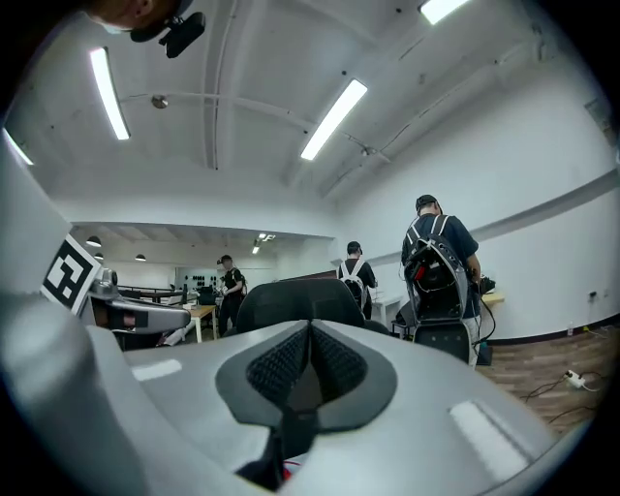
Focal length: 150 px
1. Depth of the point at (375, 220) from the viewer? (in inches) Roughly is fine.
~107 inches.
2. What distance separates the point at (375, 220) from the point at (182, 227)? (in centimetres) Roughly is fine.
~363 centimetres.
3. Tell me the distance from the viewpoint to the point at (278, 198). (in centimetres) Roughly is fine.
~302 centimetres.
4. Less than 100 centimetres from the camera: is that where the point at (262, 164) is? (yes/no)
No.
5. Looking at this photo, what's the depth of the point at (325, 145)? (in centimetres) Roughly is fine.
~227 centimetres.
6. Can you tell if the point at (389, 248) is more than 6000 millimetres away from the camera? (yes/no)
No.
